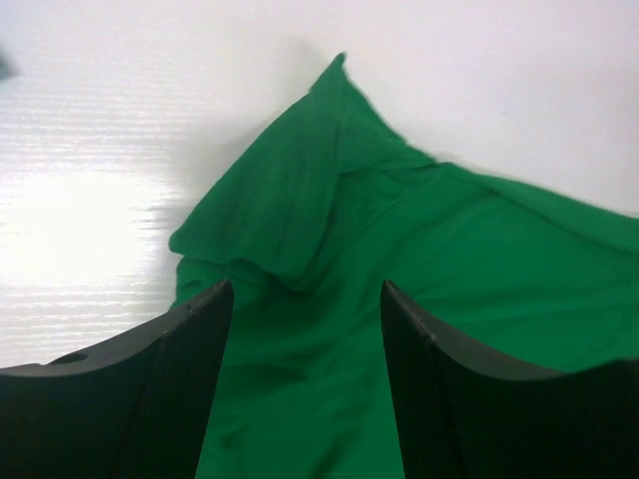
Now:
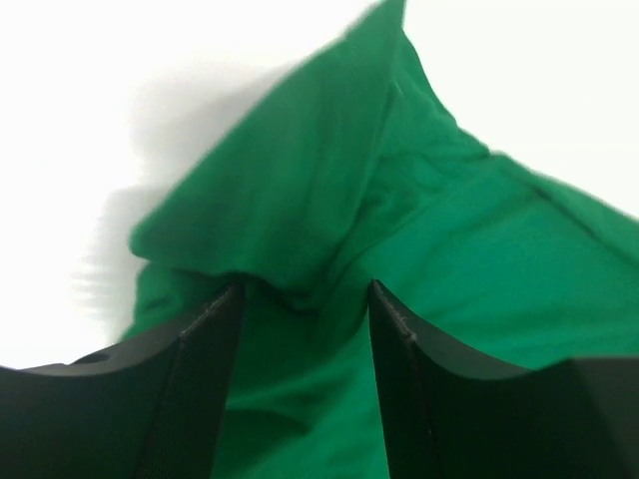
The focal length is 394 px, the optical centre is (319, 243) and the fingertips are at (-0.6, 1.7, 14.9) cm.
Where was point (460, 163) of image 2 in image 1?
[412, 173]
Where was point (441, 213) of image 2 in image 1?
[403, 212]
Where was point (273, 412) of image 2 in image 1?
[272, 366]
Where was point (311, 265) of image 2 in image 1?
[298, 260]
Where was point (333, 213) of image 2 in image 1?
[311, 220]
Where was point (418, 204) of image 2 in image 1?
[382, 207]
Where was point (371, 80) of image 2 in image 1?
[327, 122]
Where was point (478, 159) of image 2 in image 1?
[428, 168]
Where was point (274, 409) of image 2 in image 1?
[273, 364]
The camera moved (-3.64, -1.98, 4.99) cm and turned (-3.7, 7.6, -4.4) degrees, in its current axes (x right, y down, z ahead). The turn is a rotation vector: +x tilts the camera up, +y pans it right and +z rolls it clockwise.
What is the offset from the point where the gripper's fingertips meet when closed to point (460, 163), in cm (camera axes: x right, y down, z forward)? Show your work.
In image 1: (412, 173)
Lens distortion: small
With the camera's turn undone = (412, 173) rotated by (3.7, -7.6, 4.4) degrees = (365, 154)
Disparity in x = 365 - 460 = -95 px
Pixels from centre = 365 - 319 = 46 px
Depth = (focal length × move right - pixels from centre × move ahead) / disparity = (394 × (-3.64) - 46 × 4.99) / (-95) = (-1434.16 - 229.54) / (-95) = -1663.7 / (-95) = 17.5 cm
Right of the camera = (x - centre x) × depth / focal length = (460 - 319) × 17.5 / 394 = 6.3 cm
Down from the camera = (y - centre y) × depth / focal length = (163 - 243) × 17.5 / 394 = -3.6 cm
Offset = (right, down, depth) - fingertips = (6.3, -3.6, 17.5) - (-0.6, 1.7, 14.9) = (6.9, -5.3, 2.6) cm
Would closing now pinch that exact spot? no
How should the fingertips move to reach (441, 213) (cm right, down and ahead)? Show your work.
In image 1: (403, 212)
Lens distortion: small
With the camera's turn undone = (403, 212) rotated by (3.7, -7.6, 4.4) degrees = (353, 192)
Disparity in x = 353 - 441 = -88 px
Pixels from centre = 353 - 319 = 34 px
Depth = (focal length × move right - pixels from centre × move ahead) / disparity = (394 × (-3.64) - 34 × 4.99) / (-88) = (-1434.16 - 169.66) / (-88) = -1603.82 / (-88) = 18.2 cm
Right of the camera = (x - centre x) × depth / focal length = (441 - 319) × 18.2 / 394 = 5.6 cm
Down from the camera = (y - centre y) × depth / focal length = (213 - 243) × 18.2 / 394 = -1.4 cm
Offset = (right, down, depth) - fingertips = (5.6, -1.4, 18.2) - (-0.6, 1.7, 14.9) = (6.2, -3.1, 3.3) cm
Would closing now pinch that exact spot? no
